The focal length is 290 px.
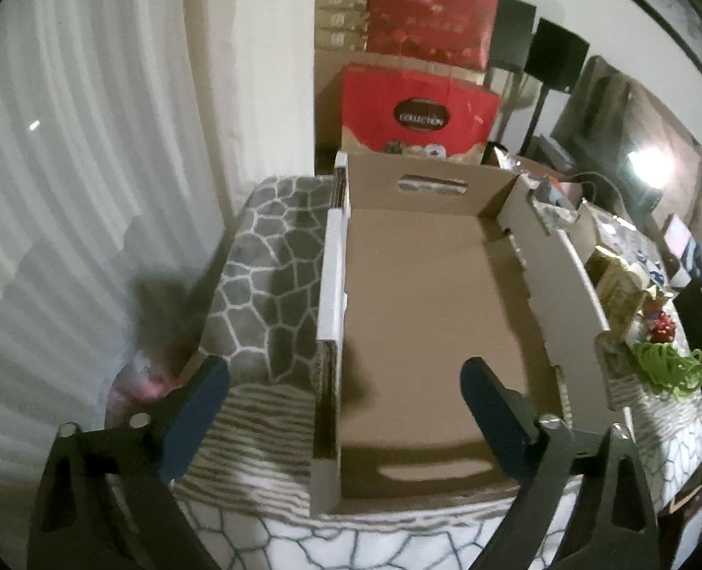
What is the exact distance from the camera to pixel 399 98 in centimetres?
48.3

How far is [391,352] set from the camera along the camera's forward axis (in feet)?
0.628

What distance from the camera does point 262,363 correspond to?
7.32 inches

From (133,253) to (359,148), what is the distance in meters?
0.487

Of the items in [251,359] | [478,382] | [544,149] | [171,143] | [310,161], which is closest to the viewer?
[478,382]

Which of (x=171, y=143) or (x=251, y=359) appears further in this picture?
(x=171, y=143)

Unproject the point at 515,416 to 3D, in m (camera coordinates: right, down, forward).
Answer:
(0.048, 0.038, 0.069)

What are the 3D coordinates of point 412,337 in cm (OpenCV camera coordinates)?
(4.2, 3.6, 19.8)

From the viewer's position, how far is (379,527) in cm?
12.5

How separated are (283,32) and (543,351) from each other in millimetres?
459

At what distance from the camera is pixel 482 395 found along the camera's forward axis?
0.297 feet

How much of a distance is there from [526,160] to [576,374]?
0.719m

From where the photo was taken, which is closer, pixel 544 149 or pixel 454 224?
pixel 454 224

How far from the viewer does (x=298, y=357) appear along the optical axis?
0.190 meters

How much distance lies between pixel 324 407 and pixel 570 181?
3.112 feet

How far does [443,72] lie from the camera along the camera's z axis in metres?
0.496

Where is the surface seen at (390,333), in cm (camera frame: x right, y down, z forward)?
(2.7, 3.3, 20.0)

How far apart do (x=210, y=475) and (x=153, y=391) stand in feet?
1.194

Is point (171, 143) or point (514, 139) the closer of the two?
point (171, 143)

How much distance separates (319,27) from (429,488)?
73.8cm

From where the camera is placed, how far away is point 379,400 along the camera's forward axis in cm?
17.2

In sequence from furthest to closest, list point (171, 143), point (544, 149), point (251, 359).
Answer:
point (544, 149) > point (171, 143) > point (251, 359)

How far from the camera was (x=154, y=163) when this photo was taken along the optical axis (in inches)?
9.60
